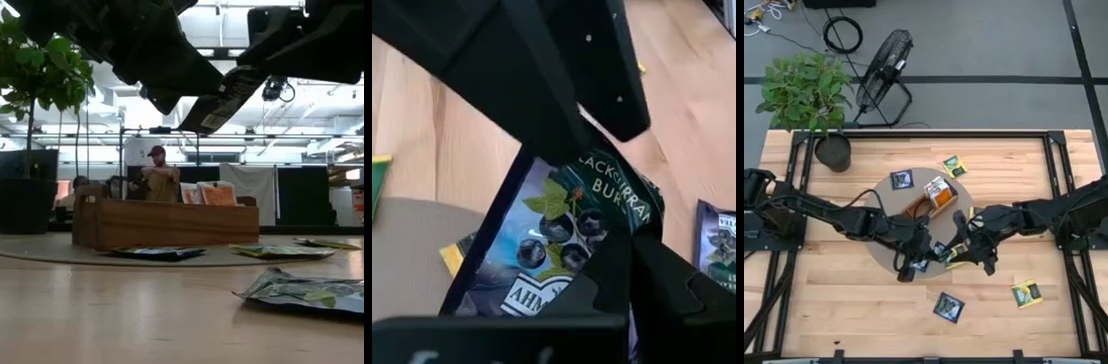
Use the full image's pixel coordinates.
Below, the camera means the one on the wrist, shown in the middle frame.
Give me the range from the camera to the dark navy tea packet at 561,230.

11.0 centimetres

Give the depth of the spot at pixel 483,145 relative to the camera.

30.7 centimetres

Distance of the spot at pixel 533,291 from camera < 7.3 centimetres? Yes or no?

No

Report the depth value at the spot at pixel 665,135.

31.4 centimetres

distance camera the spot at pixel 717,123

32.3 centimetres

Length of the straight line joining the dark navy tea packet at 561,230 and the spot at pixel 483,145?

21.1 centimetres

